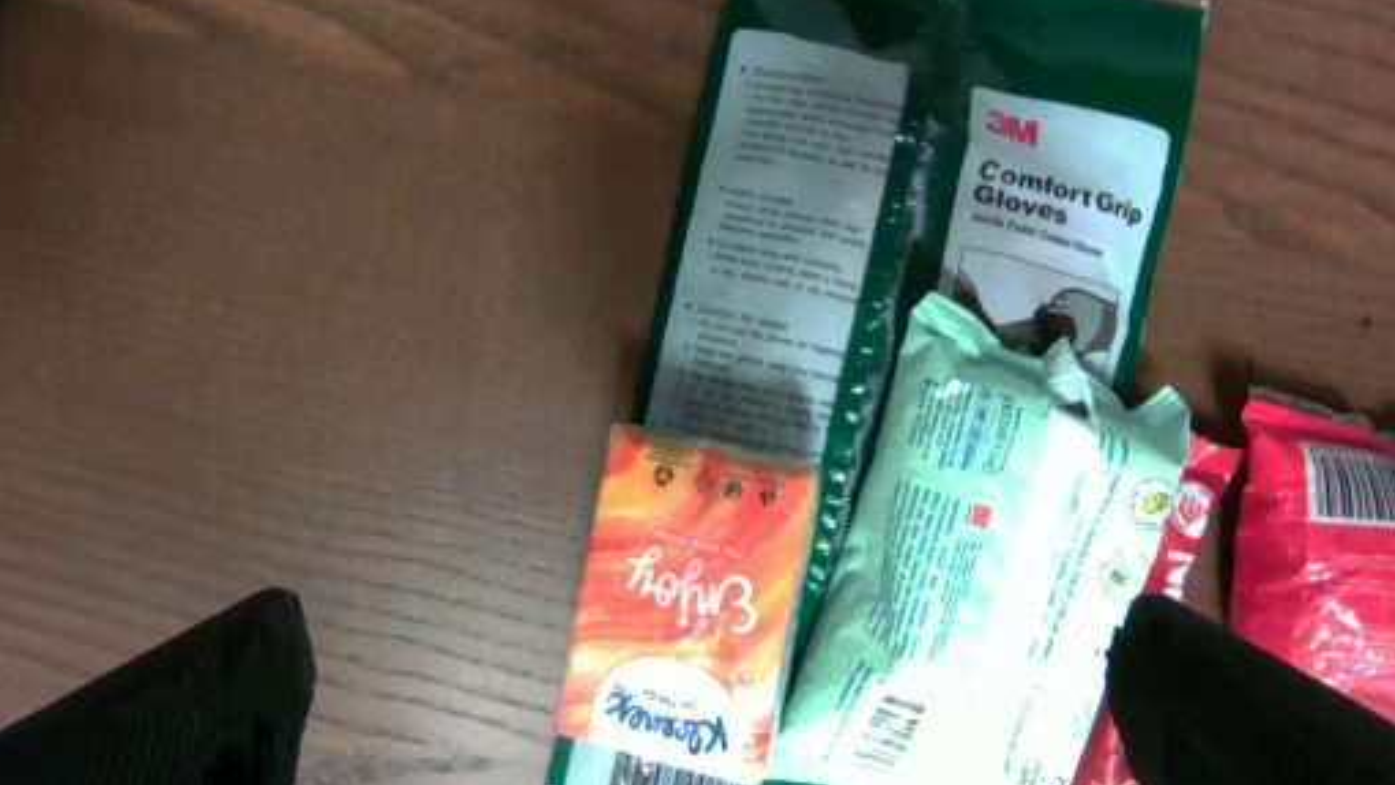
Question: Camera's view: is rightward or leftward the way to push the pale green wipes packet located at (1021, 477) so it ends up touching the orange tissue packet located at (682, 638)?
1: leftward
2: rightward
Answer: 1

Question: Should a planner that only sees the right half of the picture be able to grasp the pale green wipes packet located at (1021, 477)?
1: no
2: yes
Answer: 2

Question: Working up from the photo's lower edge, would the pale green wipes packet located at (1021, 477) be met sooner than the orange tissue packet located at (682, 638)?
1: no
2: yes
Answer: 1

